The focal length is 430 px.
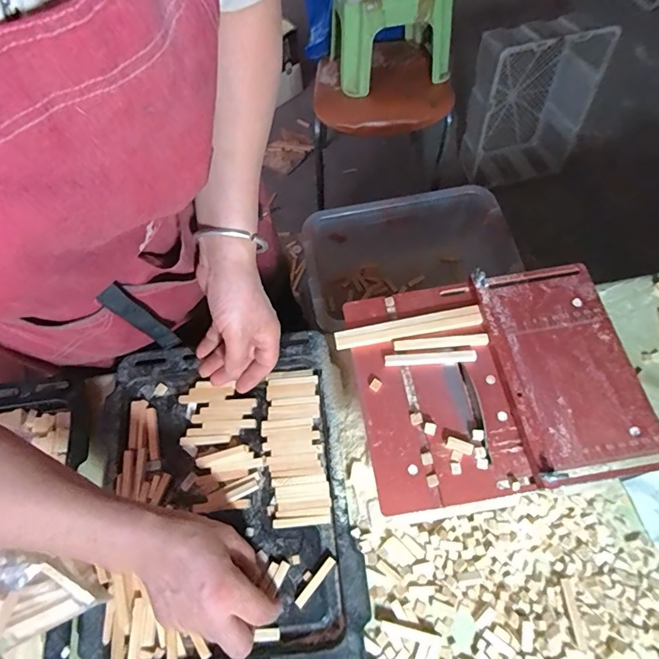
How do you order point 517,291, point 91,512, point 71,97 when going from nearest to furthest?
point 71,97
point 91,512
point 517,291

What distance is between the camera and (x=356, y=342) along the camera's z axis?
403 mm

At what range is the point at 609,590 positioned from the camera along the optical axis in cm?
40.9

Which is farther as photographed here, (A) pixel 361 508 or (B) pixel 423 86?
(B) pixel 423 86

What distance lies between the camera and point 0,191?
204 mm

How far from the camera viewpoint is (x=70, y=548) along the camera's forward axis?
1.074 feet

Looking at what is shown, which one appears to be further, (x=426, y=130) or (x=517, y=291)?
(x=426, y=130)

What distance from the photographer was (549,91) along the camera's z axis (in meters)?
1.332

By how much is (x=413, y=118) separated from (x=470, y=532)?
1.023 metres

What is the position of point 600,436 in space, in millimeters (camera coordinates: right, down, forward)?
(224, 88, 356)

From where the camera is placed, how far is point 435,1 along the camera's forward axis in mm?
953

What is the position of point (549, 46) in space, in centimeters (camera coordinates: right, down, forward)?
(57.4, -74.0, 112.4)

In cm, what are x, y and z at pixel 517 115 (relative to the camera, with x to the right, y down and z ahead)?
(61.1, -69.7, 140.0)

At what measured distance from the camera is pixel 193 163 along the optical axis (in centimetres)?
28.1

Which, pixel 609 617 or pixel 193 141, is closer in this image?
pixel 193 141

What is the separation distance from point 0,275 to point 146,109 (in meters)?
0.116

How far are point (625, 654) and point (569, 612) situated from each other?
0.051 metres

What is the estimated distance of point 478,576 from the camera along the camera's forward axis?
0.422 meters

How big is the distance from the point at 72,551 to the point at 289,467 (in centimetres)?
21.1

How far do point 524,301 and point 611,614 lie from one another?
30.2cm

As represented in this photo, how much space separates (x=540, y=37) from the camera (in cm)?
110.2

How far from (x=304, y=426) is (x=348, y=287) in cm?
27.9

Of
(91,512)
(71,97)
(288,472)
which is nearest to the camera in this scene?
(71,97)
